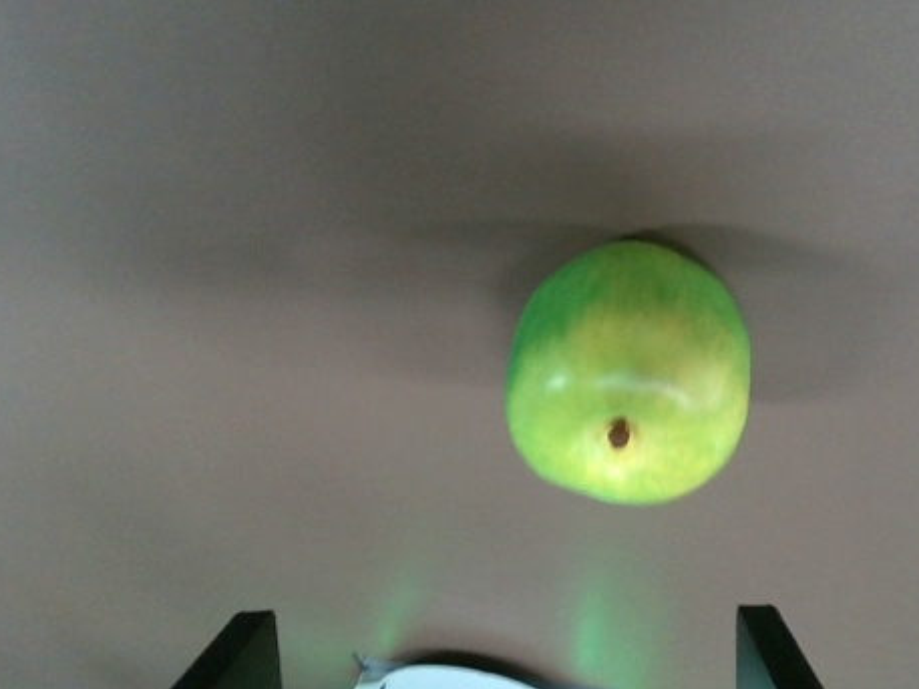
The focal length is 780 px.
the green apple - width (centimetres): 7
distance from camera to the green apple (centimetres): 22
